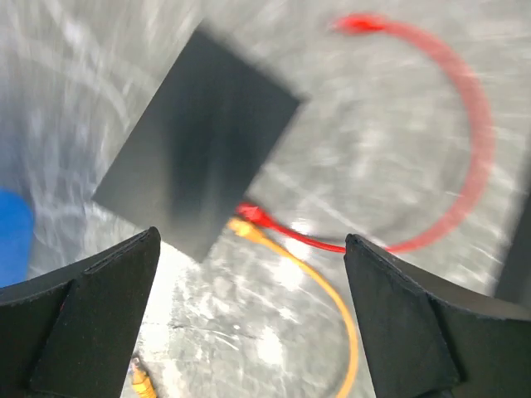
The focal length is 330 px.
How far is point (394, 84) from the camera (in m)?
0.294
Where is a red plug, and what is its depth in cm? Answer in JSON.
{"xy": [357, 22], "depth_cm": 28.1}
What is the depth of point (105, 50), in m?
0.256
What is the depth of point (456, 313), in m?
0.063
